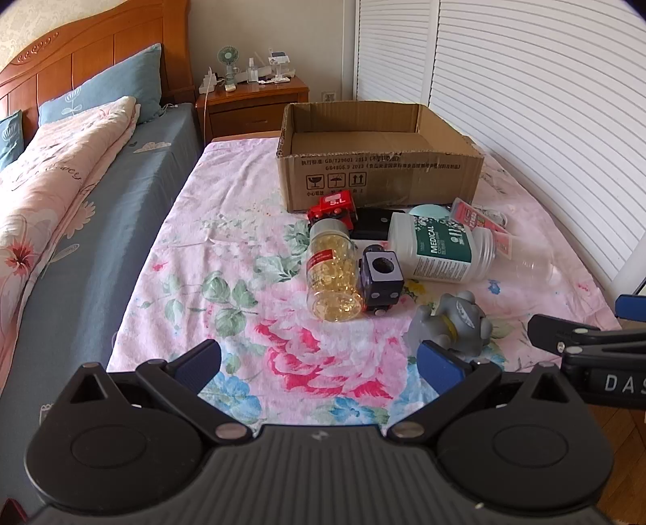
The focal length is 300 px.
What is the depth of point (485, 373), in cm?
8.2
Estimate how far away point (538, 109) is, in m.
0.430
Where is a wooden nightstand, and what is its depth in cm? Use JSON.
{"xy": [254, 101], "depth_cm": 106.5}
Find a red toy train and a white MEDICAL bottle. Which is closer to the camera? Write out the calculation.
Red toy train: at (333, 210), depth: about 31.6 cm
White MEDICAL bottle: at (440, 250), depth: about 25.5 cm
Comparison: 25.5 < 31.6
Closer: white MEDICAL bottle
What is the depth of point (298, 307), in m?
0.267
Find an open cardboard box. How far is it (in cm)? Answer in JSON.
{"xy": [379, 177], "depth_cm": 32.9}
